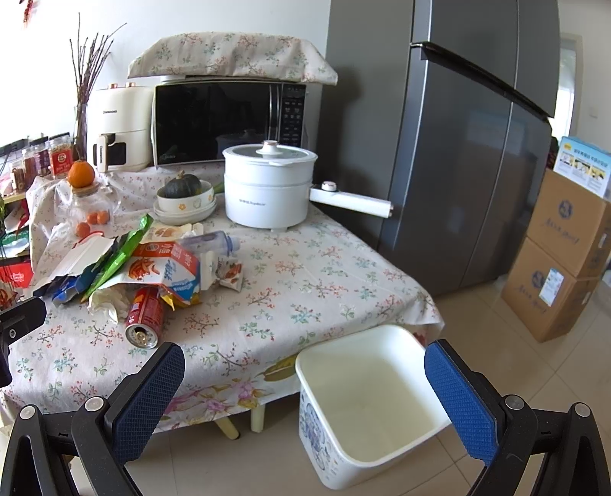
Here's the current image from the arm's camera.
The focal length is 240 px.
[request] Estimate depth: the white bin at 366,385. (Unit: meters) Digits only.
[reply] 0.541
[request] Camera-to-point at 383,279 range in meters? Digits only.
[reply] 0.531
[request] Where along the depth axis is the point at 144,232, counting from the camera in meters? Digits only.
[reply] 0.381
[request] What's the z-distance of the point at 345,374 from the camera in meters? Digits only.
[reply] 0.503
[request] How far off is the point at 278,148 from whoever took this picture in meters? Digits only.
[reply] 0.669
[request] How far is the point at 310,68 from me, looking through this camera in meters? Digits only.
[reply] 0.667
